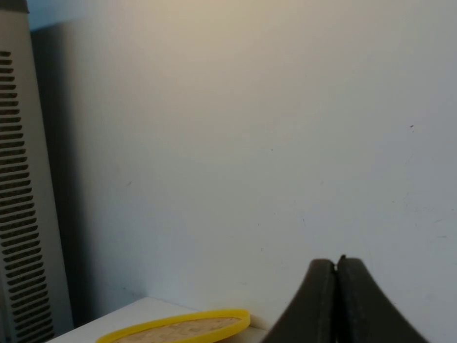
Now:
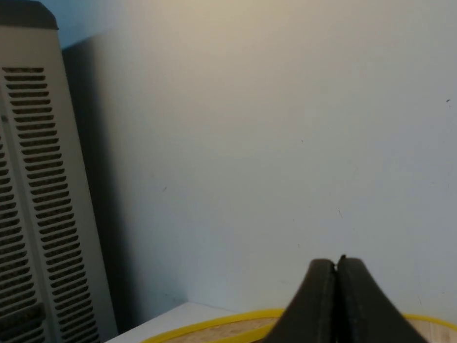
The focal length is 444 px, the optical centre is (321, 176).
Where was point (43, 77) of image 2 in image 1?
[10, 62]
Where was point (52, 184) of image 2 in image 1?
[12, 172]
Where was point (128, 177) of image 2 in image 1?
[92, 169]
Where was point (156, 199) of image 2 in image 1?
[120, 194]
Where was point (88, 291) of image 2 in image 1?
[44, 282]
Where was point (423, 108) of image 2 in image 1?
[389, 130]
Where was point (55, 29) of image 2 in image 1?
[26, 12]
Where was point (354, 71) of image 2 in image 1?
[326, 88]
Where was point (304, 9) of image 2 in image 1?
[282, 23]
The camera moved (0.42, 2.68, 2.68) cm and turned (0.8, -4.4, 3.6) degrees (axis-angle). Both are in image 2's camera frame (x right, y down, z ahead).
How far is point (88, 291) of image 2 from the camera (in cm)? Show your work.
In image 1: (44, 282)
Lens distortion: small
With the camera's turn undone = (44, 282) rotated by (-0.8, 4.4, -3.6) degrees = (95, 299)
Disparity in y = 299 - 291 = 8 px, too small to triangulate
Depth ~ 105.2 cm
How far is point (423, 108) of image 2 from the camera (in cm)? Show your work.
In image 1: (389, 130)
Lens distortion: small
With the camera's turn undone = (389, 130) rotated by (-0.8, 4.4, -3.6) degrees = (421, 130)
Disparity in y = 130 - 108 = 22 px
Pixels from centre = 130 - 176 = -46 px
Depth = (focal length * move down - pixels from centre * move ahead) / disparity = (444 * 2.68 - (-46) * 2.68) / 22 = (1189.92 - (-123.28)) / 22 = 1313.2 / 22 = 59.7 cm
